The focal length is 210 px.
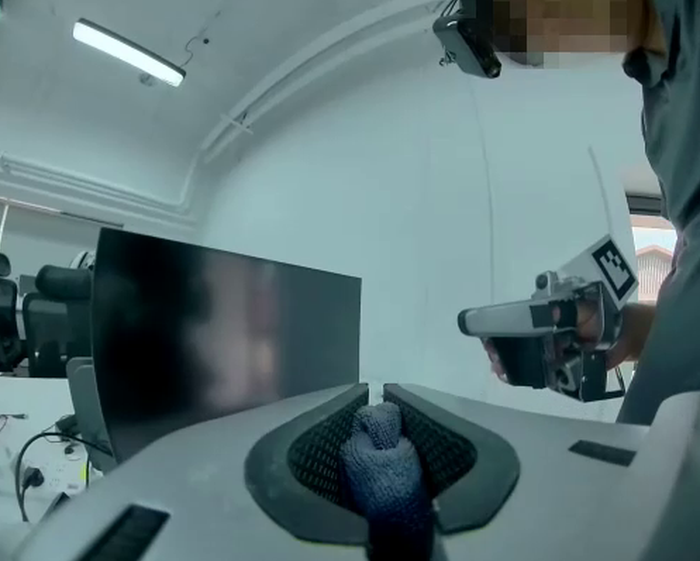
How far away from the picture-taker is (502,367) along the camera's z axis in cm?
17.7

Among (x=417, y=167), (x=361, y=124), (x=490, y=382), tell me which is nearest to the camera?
(x=490, y=382)

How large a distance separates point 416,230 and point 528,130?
754mm

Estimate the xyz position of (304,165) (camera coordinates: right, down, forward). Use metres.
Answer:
(-0.363, -0.896, 1.541)

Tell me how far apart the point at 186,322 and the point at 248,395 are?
0.573 ft

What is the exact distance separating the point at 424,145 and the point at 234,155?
257.7cm

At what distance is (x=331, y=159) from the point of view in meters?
1.376

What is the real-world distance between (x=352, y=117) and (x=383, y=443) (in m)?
1.757

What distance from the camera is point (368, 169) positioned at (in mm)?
1182

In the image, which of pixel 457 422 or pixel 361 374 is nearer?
pixel 457 422

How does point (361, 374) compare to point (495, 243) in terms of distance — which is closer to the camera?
point (495, 243)

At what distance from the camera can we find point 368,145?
1.203 metres

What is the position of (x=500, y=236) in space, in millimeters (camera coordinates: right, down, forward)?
(618, -186, 743)

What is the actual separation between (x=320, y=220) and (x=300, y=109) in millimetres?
1412

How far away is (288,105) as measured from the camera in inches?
73.33

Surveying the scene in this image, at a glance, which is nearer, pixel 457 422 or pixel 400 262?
pixel 457 422

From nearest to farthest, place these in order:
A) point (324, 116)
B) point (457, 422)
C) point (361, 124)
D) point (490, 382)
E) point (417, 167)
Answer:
point (457, 422) → point (490, 382) → point (417, 167) → point (361, 124) → point (324, 116)

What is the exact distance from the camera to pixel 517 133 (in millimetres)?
701

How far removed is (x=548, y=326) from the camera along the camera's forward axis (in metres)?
0.130

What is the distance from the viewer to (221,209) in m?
2.389

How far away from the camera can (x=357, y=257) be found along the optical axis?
45.49 inches

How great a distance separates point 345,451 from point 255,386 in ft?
1.184

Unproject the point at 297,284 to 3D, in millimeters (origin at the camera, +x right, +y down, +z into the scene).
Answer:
(-115, 8, 465)
